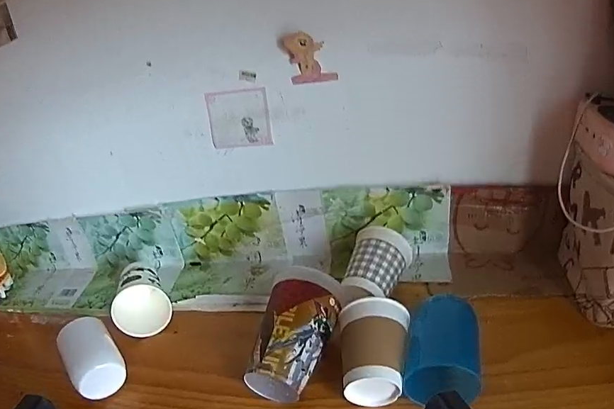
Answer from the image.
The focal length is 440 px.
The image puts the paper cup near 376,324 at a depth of 383mm.
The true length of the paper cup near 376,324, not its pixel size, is 102mm.
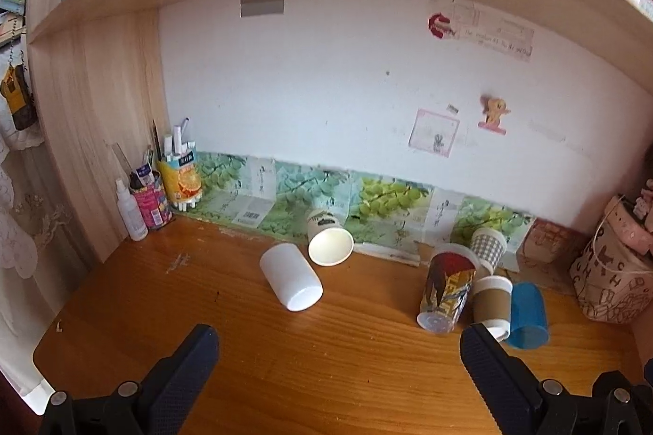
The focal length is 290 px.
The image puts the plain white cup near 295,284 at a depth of 385mm.
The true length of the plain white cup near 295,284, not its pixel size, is 102mm.
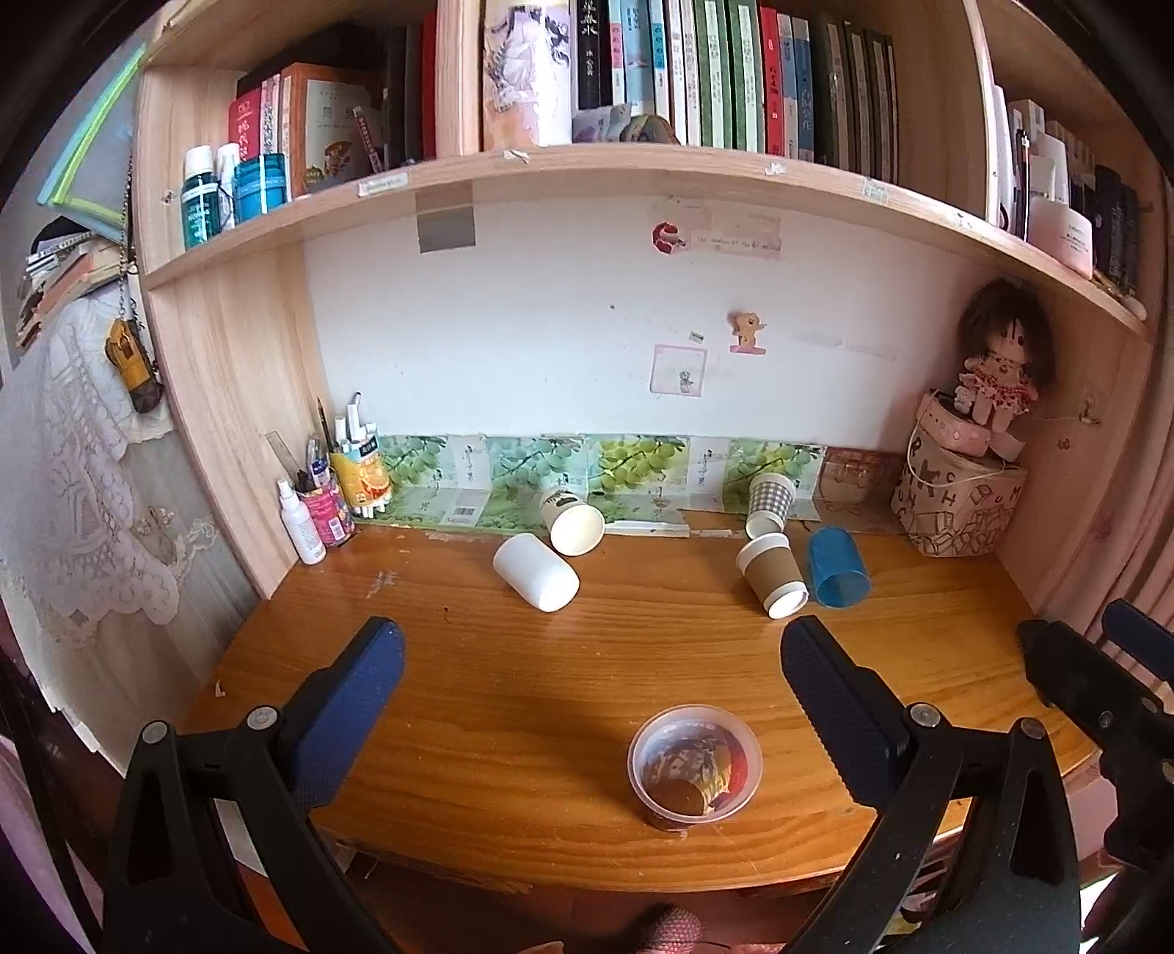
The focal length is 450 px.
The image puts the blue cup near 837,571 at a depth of 468mm.
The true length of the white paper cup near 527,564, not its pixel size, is 104mm.
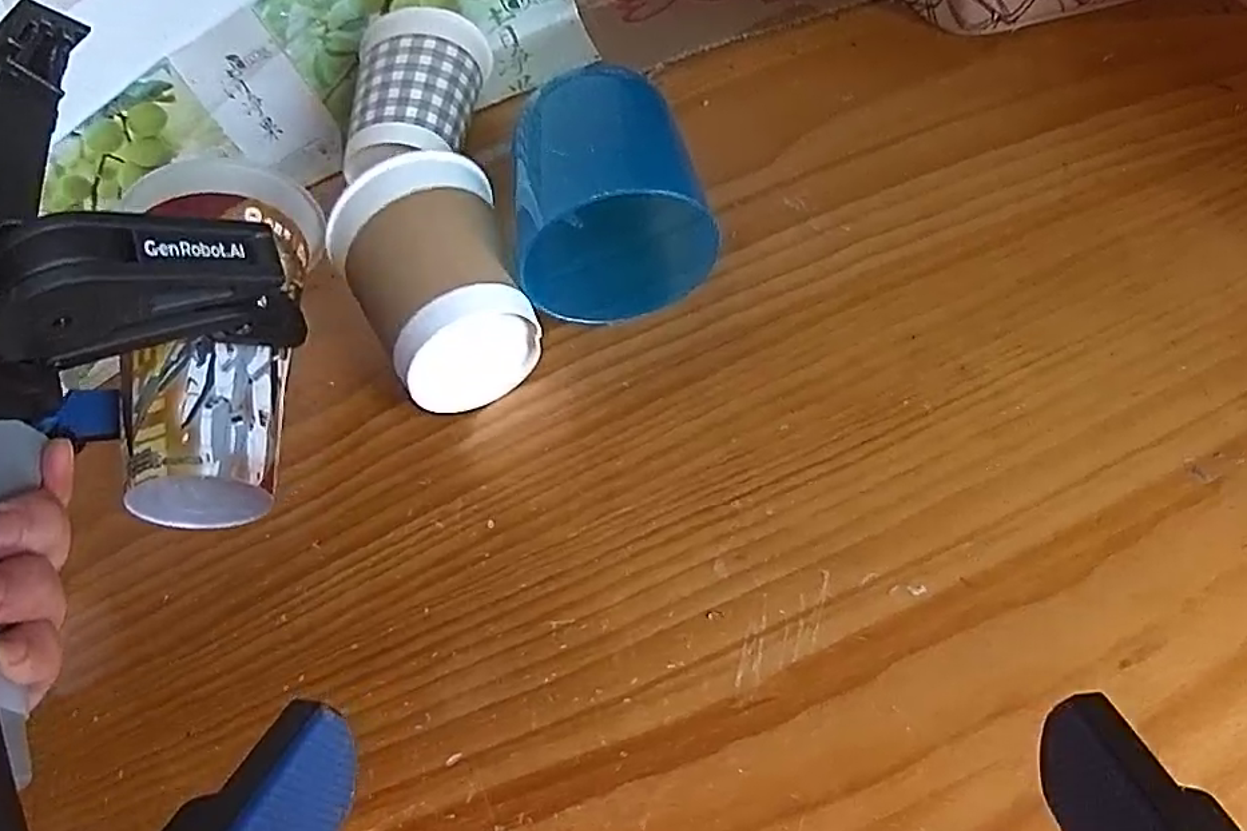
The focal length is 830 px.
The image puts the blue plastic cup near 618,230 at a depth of 326mm.
